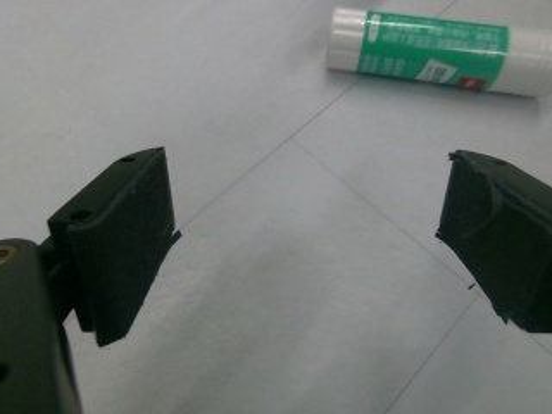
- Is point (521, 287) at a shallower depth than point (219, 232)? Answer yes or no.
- yes
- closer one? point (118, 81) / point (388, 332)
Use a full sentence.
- Looking at point (118, 81) and point (388, 332), what sits nearer the lens is point (388, 332).
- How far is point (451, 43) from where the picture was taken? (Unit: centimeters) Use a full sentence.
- Along the camera's viewing axis, point (451, 43) is 14.7 centimeters out.
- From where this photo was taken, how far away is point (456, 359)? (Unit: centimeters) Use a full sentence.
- The camera depth at point (456, 359) is 12.0 centimeters.
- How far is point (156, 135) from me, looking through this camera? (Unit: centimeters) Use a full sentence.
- From the lens, point (156, 135) is about 16.1 centimeters away.
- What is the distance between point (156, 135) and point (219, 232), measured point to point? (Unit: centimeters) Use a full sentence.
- Between point (156, 135) and point (219, 232), the distance is 5.4 centimeters.
